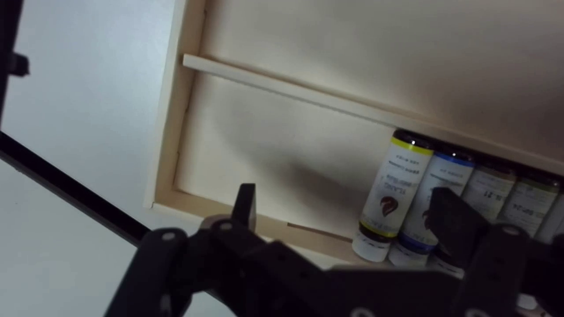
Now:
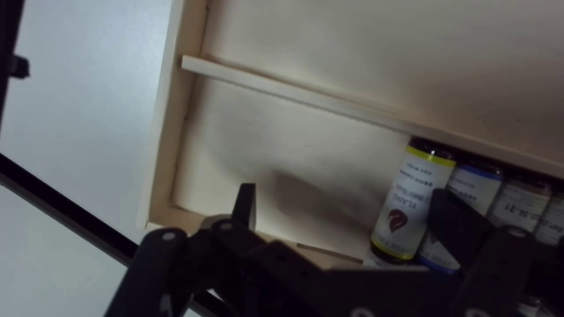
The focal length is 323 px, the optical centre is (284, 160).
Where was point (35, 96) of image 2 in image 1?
[45, 90]
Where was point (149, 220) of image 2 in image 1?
[154, 201]
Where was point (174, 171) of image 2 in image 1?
[177, 159]
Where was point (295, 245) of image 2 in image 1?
[287, 225]
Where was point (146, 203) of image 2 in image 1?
[153, 189]
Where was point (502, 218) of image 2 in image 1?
[474, 200]
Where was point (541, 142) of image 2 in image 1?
[511, 132]
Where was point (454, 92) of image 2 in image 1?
[433, 86]
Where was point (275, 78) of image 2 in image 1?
[269, 74]
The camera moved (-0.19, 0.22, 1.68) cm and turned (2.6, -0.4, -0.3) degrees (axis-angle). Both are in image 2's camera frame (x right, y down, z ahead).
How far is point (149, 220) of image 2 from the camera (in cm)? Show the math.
In image 1: (154, 201)
Lens distortion: small
With the camera's turn undone = (154, 201) rotated by (-2.6, 0.4, 0.3) degrees = (155, 215)
Disparity in x = 155 - 149 = 6 px, too small to triangulate
Depth by eye ~ 17.8 cm
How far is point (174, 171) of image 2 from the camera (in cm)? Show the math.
In image 1: (177, 159)
Lens distortion: small
With the camera's turn undone = (177, 159) rotated by (-2.6, 0.4, 0.3) degrees = (179, 173)
Disparity in x = 179 - 174 = 5 px, too small to triangulate
Depth by eye ~ 19.1 cm
